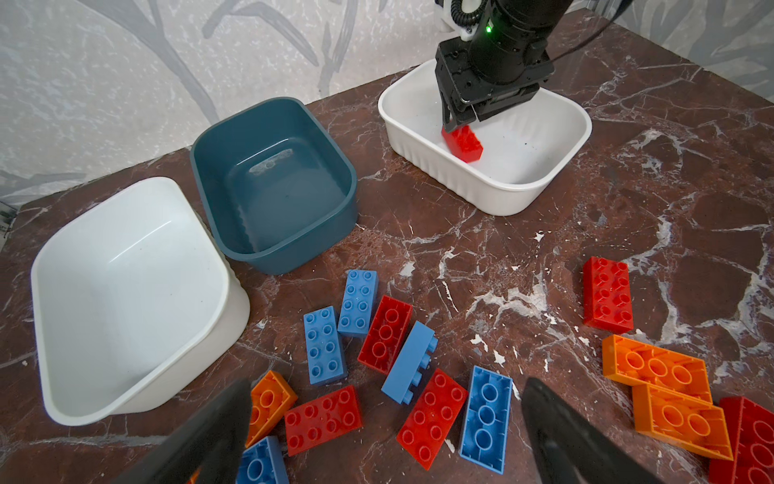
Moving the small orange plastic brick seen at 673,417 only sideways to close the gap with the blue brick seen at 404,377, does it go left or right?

Left

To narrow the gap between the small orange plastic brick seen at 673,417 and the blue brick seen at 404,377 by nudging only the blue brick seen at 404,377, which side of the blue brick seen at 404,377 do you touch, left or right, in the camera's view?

Left

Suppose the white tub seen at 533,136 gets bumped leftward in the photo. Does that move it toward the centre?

Yes

